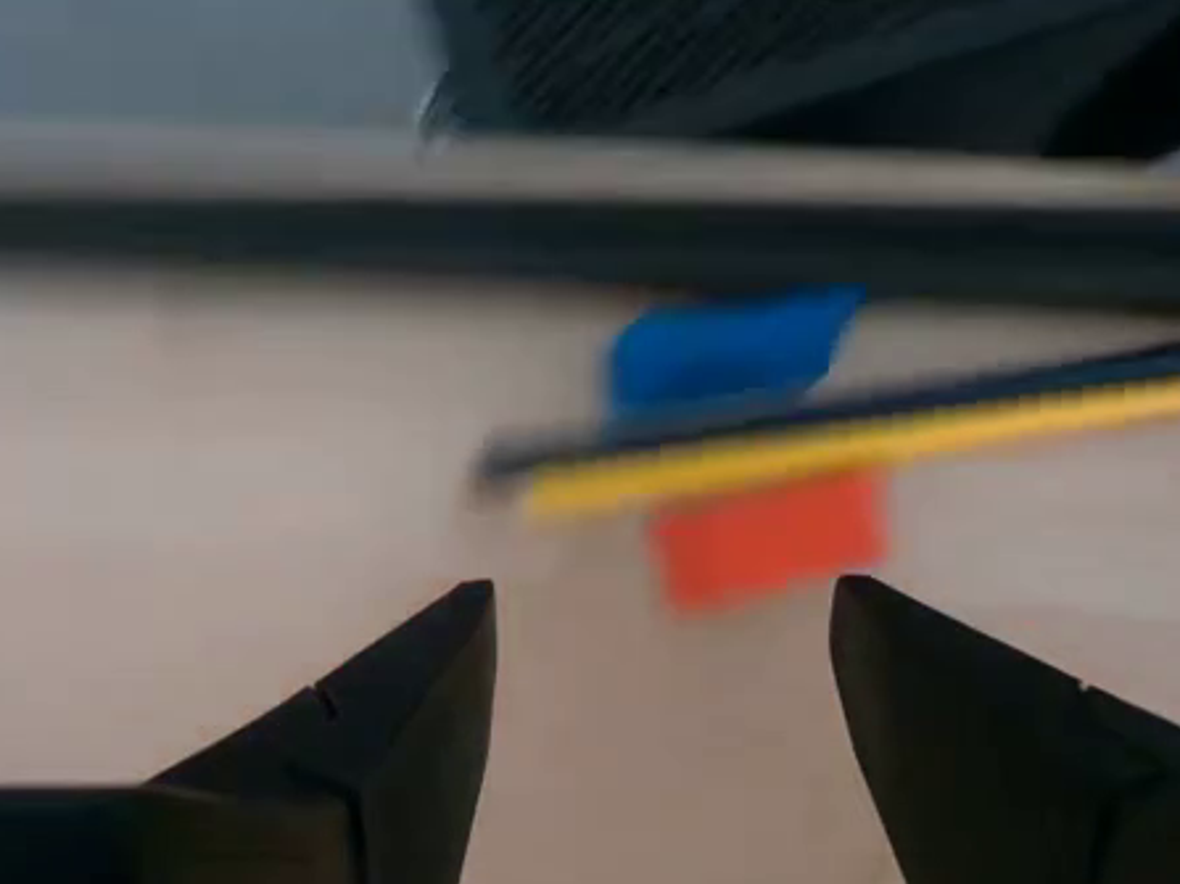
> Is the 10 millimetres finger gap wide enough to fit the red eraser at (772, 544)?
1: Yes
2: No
2
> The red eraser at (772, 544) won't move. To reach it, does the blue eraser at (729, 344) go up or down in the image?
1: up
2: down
2
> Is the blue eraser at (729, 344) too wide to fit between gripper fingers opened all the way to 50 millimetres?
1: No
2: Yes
1
